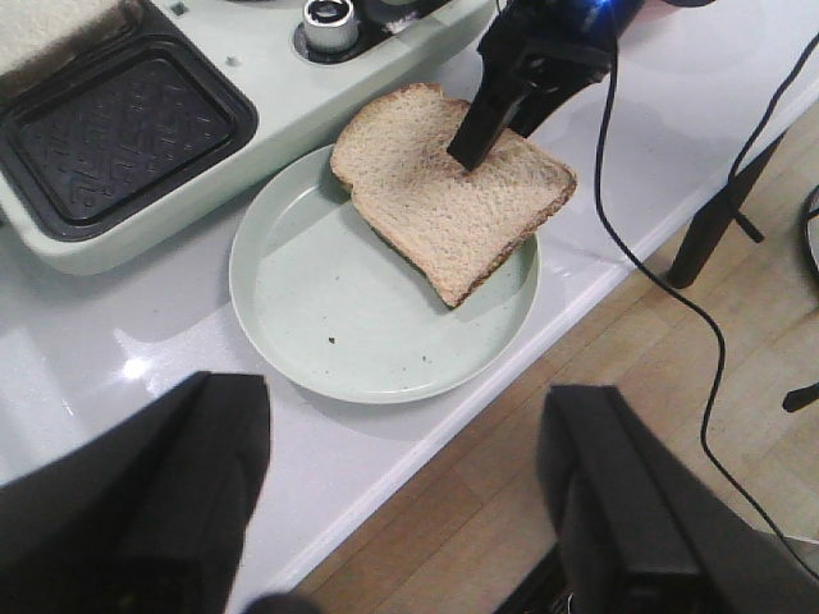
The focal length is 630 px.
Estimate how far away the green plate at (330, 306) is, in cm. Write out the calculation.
Physical size ≈ 17.6 cm
Edges: (237, 231), (503, 350)
Size in pixels = √((503 - 237)² + (350 - 231)²) = 291 px
Distance from the camera = focal length × physical size / size in pixels = 630 × 17.6 / 291 = 38.1 cm
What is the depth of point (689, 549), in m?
0.07
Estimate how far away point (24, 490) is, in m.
0.07
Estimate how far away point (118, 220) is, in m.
0.35
